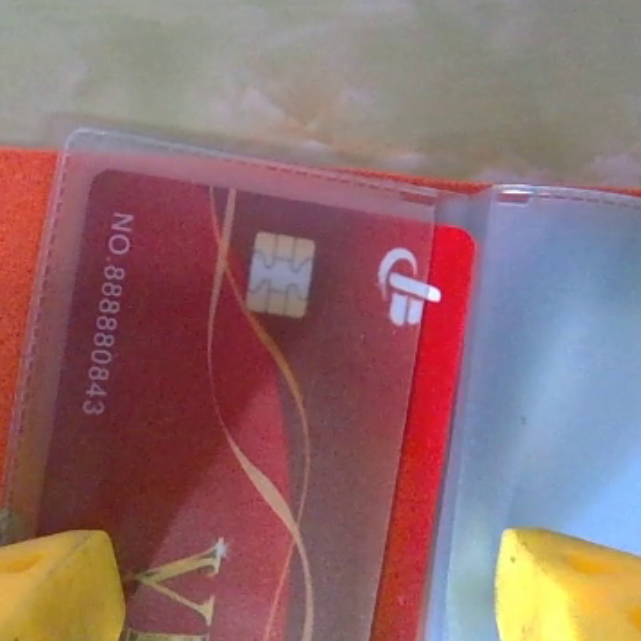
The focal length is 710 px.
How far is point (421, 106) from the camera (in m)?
0.116
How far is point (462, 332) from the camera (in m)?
0.105
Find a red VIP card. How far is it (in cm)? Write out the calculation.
Pixel: (239, 358)
Edges: (49, 439), (395, 497)
Span in pixels = √((395 - 49)² + (497 - 439)²) = 351 px
True span ≈ 5.0 cm
Depth = focal length · true span / span in pixels = 710 · 5.0 / 351 = 10.1 cm
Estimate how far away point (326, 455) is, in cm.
10.2
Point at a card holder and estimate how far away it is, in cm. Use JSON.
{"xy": [627, 421], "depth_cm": 10.6}
